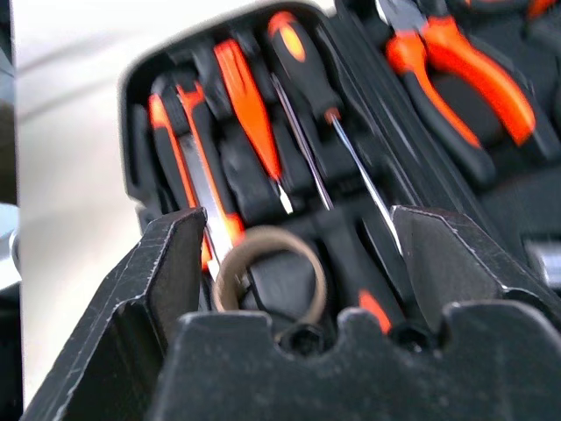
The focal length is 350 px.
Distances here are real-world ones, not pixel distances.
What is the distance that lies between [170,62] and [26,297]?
0.169m

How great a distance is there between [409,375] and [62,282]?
8.62 inches

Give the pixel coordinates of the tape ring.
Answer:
(267,235)

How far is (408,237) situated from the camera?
0.309ft

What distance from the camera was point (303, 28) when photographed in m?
0.218

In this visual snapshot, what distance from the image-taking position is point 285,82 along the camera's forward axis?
8.26 inches

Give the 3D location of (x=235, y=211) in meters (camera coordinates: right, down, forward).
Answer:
(-0.022, 0.002, 0.178)

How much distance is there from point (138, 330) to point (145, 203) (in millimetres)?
129

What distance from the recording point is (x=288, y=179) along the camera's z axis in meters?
0.181

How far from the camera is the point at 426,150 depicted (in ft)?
0.576

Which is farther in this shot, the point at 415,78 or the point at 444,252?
the point at 415,78

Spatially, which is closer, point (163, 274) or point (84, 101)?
point (163, 274)

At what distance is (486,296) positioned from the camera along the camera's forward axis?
0.062 m

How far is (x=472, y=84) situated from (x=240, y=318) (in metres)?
0.198

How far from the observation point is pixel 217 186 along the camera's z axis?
0.182m

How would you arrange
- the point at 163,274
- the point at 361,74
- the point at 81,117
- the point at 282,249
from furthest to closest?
the point at 81,117 → the point at 361,74 → the point at 282,249 → the point at 163,274

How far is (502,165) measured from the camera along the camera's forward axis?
17.1 centimetres

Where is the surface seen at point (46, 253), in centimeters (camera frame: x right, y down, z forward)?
(-14.5, 2.9, 21.5)
